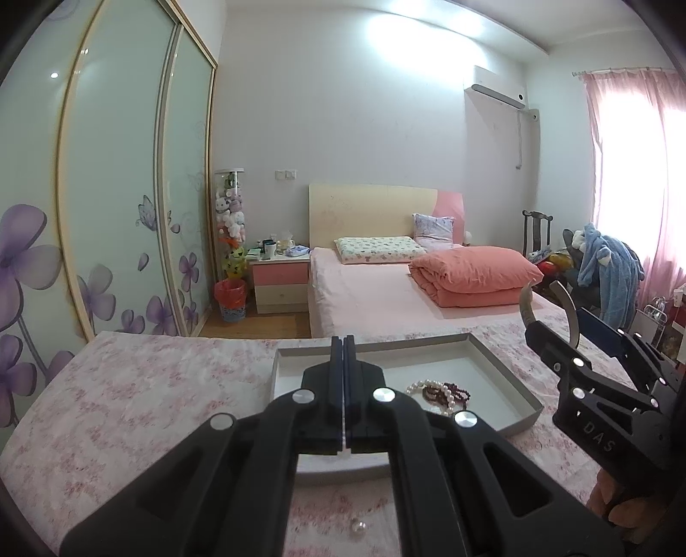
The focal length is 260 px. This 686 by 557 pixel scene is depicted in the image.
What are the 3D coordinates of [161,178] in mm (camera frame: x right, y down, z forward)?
(-1020, -568, 1152)

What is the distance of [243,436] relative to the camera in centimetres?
6.4

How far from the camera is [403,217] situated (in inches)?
89.26

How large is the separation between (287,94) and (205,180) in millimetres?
1027

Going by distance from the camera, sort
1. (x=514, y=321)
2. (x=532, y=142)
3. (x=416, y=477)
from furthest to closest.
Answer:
(x=532, y=142), (x=514, y=321), (x=416, y=477)

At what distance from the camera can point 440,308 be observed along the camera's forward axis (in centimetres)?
127.1

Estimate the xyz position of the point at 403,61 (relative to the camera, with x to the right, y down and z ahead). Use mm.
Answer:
(592, -2094, 1838)

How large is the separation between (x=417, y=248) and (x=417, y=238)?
0.931 feet

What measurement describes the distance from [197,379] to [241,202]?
190.9 cm

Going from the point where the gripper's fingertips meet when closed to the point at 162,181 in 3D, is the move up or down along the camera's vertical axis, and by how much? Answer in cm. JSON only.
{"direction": "up", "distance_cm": 59.2}

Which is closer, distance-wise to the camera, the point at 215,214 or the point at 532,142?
the point at 215,214

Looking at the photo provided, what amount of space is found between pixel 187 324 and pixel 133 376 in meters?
1.442

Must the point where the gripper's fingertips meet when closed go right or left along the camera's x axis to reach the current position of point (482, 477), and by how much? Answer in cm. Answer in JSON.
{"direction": "right", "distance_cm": 3.4}

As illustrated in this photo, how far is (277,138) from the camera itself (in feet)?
6.436

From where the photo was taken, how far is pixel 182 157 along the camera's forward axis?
1405 mm

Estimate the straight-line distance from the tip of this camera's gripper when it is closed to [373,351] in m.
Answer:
0.277

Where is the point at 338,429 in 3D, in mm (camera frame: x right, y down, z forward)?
(-1, 45, 69)

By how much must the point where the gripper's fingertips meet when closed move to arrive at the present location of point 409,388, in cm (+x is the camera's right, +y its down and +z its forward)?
(9.0, 11.2, 19.4)

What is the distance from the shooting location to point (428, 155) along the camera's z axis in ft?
7.189

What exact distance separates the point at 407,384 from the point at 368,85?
2.461 metres

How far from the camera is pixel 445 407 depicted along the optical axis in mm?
295

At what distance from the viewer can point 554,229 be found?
2.153 metres

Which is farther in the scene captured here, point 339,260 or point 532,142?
point 532,142

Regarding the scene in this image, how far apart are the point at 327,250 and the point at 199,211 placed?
3.640 feet

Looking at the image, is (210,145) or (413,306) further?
(210,145)

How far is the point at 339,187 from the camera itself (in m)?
2.127

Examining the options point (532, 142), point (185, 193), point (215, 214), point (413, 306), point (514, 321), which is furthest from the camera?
point (532, 142)
